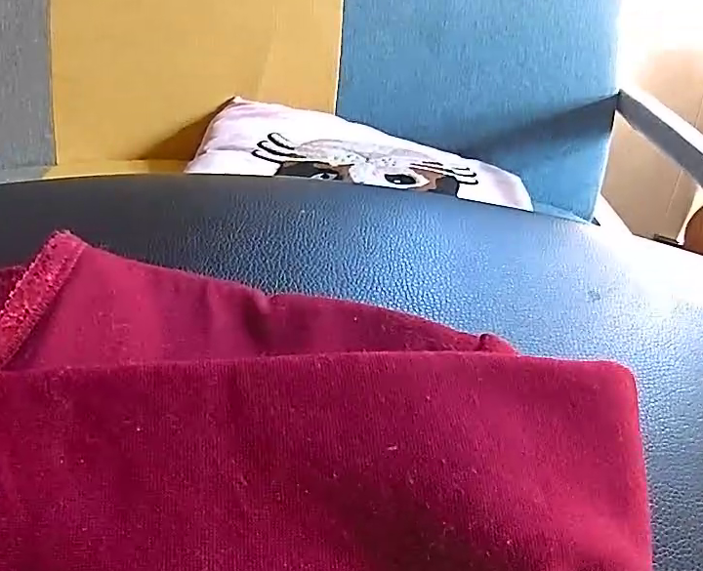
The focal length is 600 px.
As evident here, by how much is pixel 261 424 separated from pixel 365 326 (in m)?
0.073

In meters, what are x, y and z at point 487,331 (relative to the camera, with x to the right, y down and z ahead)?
(0.047, 0.014, 0.203)

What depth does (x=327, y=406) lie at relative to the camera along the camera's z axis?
0.386 feet

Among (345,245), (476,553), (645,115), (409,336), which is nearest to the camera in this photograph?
(476,553)

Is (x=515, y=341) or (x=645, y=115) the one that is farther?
(x=645, y=115)

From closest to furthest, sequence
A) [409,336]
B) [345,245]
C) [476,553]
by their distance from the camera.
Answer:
[476,553] → [409,336] → [345,245]

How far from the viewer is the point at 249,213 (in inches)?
10.00

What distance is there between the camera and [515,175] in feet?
2.551

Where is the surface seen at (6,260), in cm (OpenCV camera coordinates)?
(-13.9, -1.8, 22.0)

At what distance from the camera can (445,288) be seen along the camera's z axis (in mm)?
222

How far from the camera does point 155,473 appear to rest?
109 mm

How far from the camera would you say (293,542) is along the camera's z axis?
106 millimetres

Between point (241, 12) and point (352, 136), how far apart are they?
0.704 ft

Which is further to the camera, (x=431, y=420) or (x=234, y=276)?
(x=234, y=276)

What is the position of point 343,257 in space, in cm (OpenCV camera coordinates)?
(-0.3, -1.1, 23.1)

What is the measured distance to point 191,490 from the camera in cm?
10.8

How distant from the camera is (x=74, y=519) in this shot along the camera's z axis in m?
0.102

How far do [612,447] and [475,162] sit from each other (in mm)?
639

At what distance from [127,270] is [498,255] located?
14.6 cm

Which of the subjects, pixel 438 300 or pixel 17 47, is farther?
pixel 17 47

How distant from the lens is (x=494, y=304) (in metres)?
0.218

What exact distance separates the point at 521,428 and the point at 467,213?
16.8 cm

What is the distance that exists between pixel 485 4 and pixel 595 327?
621 millimetres
